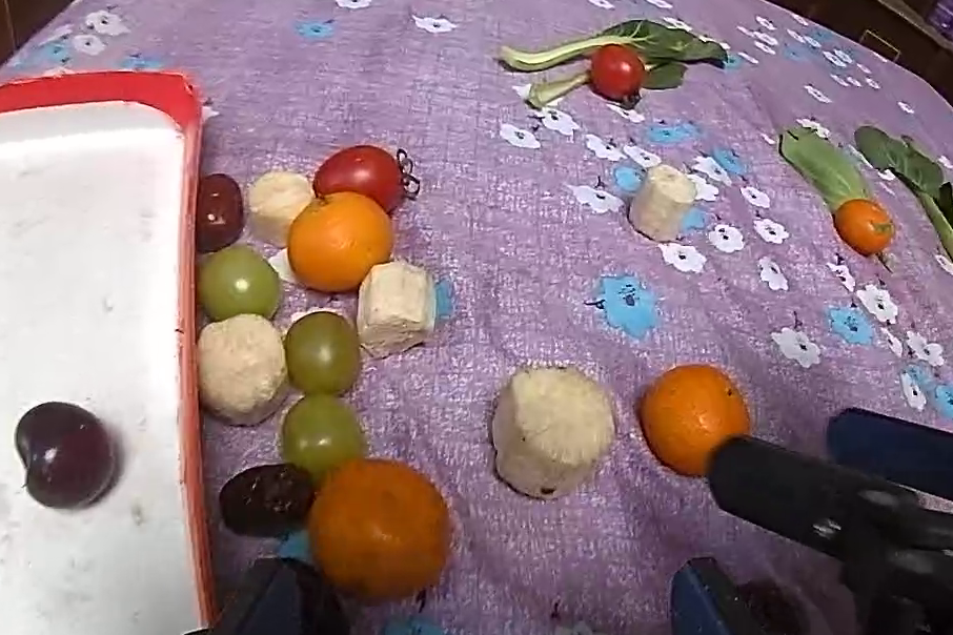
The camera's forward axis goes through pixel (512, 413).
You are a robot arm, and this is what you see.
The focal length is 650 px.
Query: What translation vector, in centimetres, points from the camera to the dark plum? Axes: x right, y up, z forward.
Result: (-10.7, -1.5, 14.2)
